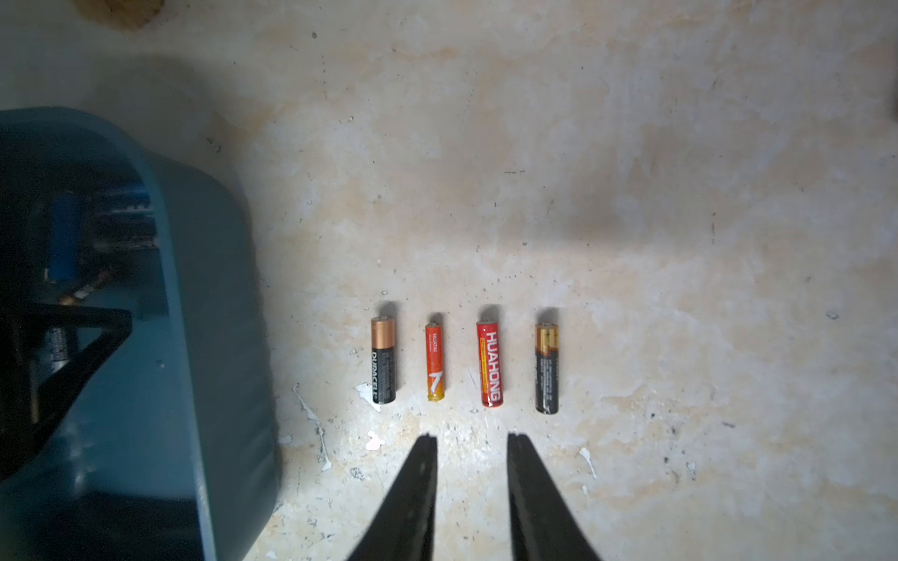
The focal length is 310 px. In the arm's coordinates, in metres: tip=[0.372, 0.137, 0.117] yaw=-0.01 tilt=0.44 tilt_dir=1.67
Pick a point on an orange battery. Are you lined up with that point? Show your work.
Orange battery: pixel (435, 330)
Spot straight below the gripper: (473, 359)
Gap right in the picture ≈ -0.023 m
Gap up in the picture ≈ 0.019 m
Picture right, in the arm's axes = (cos(yaw), sin(yaw)) = (cos(-0.01), sin(-0.01)) = (1.000, -0.010)
Picture up, in the arm's axes = (-sin(yaw), cos(yaw)) = (0.010, 1.000)
Move = gap right × picture right + gap up × picture up = -0.023 × (1.000, -0.010) + 0.019 × (0.010, 1.000) = (-0.023, 0.019) m
Goal = tip + move = (0.372, 0.137) + (-0.023, 0.019) = (0.349, 0.156) m
Length of the move = √((-0.023)² + 0.019²) = 0.030 m
Lined up (within 0.02 m)? 0.030 ≥ 0.02, so no
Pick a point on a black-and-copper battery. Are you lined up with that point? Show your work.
Black-and-copper battery: pixel (547, 330)
Spot straight below the gripper: (473, 359)
Gap right in the picture ≈ 0.043 m
Gap up in the picture ≈ 0.020 m
Picture right, in the arm's axes = (cos(yaw), sin(yaw)) = (cos(-0.01), sin(-0.01)) = (1.000, -0.010)
Picture up, in the arm's axes = (-sin(yaw), cos(yaw)) = (0.010, 1.000)
Move = gap right × picture right + gap up × picture up = 0.043 × (1.000, -0.010) + 0.020 × (0.010, 1.000) = (0.043, 0.020) m
Goal = tip + move = (0.372, 0.137) + (0.043, 0.020) = (0.415, 0.157) m
Length of the move = √(0.043² + 0.020²) = 0.047 m
Lined up (within 0.02 m)? 0.047 ≥ 0.02, so no
